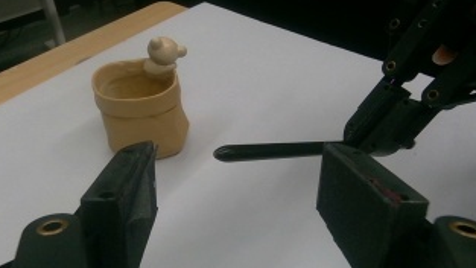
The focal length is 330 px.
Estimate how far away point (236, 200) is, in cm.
29.9
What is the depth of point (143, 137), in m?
0.301
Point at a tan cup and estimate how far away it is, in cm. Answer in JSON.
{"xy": [139, 102], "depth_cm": 27.4}
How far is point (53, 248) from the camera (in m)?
0.062
